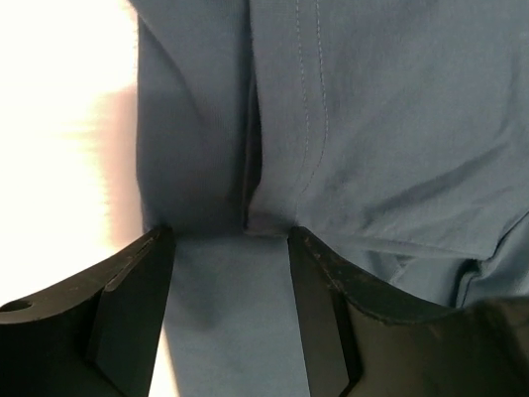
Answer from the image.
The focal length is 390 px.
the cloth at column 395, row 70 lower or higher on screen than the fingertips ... Higher
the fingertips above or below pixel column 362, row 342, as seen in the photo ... Above
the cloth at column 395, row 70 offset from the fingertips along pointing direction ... 2 centimetres
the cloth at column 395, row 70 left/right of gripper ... Right
